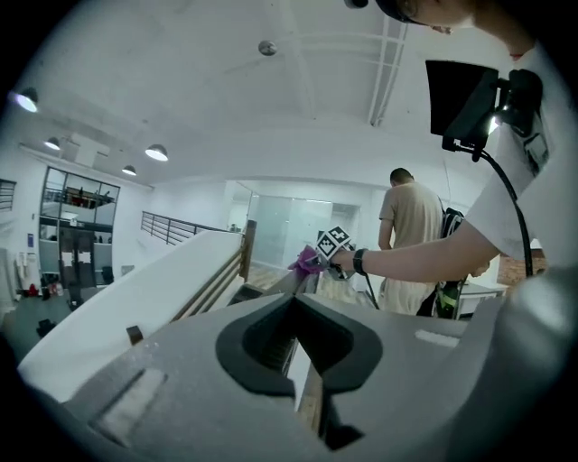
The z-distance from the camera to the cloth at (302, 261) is 0.54 metres.
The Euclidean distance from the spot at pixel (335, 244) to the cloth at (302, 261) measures 0.20 metres.
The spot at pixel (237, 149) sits 2.62 metres from the camera.
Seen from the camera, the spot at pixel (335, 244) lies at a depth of 0.37 metres.
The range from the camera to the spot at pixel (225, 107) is 2.19 metres.
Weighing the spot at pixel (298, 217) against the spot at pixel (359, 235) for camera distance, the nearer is the spot at pixel (359, 235).
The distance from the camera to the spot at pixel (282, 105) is 2.13 metres.
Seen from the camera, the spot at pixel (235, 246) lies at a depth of 2.25 metres.
